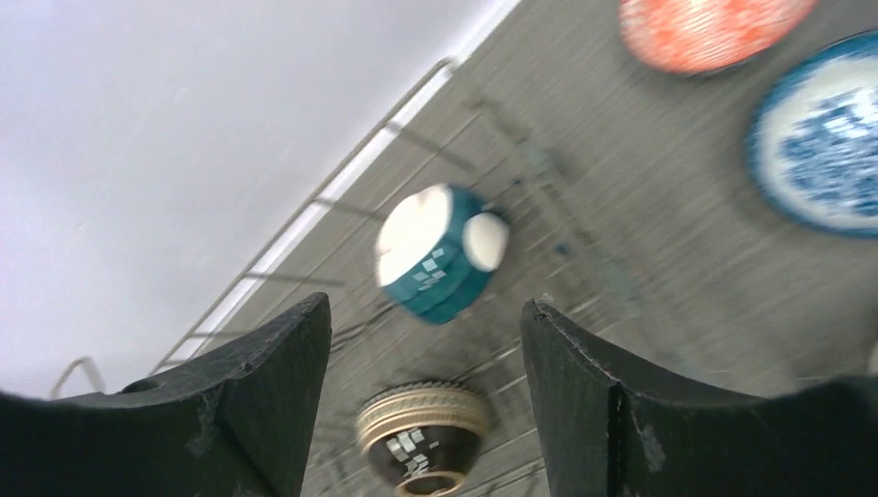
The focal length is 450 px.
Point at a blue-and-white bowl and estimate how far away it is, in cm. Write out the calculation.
Pixel: (812, 139)
Endpoints: (812, 56), (812, 226)
Span in the image = 226 - 56 = 170 px
Actual span: about 10.2 cm
Distance from the camera = focal length * actual span / span in the image = 450 * 10.2 / 170 = 27.0 cm
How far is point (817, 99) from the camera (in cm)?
28.3
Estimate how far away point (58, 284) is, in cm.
53.2
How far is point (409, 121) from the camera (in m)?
0.526
